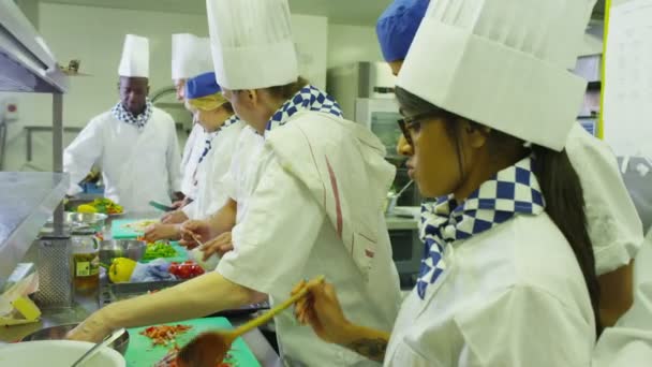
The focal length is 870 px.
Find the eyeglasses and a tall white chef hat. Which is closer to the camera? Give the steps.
Eyeglasses: pixel (415, 123), depth ≈ 191.3 cm
Tall white chef hat: pixel (190, 56), depth ≈ 463.3 cm
Compare the depths: 191.3 < 463.3
Closer to the camera: eyeglasses
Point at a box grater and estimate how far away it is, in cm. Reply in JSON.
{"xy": [55, 272], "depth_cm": 269.8}
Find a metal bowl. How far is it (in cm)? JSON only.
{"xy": [68, 327], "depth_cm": 237.3}
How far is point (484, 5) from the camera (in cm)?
186.4
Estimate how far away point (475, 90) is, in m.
1.868
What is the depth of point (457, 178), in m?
1.902
